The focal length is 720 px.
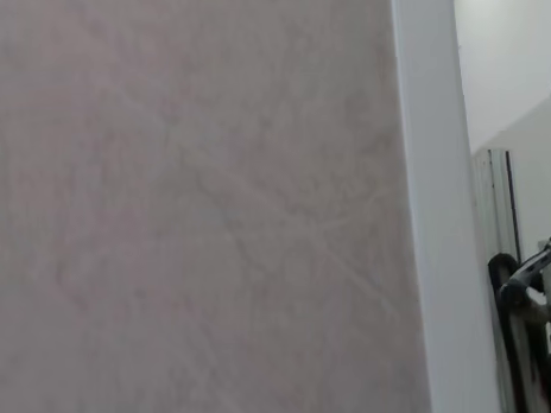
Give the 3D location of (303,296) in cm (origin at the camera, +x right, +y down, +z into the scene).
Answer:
(2.4, 7.7, 62.1)

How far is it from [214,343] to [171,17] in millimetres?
296

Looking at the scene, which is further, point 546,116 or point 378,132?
point 546,116

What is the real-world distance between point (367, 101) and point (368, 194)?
8.7 centimetres

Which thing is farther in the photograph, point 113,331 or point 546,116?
point 546,116

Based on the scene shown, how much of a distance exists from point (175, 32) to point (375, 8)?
0.188 metres

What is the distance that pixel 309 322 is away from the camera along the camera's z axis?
61.7cm

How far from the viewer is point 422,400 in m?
0.612

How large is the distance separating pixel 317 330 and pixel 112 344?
0.558 ft

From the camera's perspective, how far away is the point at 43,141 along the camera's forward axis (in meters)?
0.632

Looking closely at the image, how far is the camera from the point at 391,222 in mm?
638

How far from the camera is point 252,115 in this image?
2.123 feet

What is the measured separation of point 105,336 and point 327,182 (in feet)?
0.750

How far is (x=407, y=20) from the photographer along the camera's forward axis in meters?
0.662

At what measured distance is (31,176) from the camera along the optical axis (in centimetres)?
62.5

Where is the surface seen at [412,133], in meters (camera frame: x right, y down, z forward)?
(0.125, -0.066, 0.647)

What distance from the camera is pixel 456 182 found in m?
0.642

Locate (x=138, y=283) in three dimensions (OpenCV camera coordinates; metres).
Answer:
(-0.115, 0.064, 0.612)

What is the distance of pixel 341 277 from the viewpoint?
24.63 inches

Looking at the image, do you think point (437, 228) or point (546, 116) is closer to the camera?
point (437, 228)

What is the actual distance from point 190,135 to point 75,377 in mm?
223
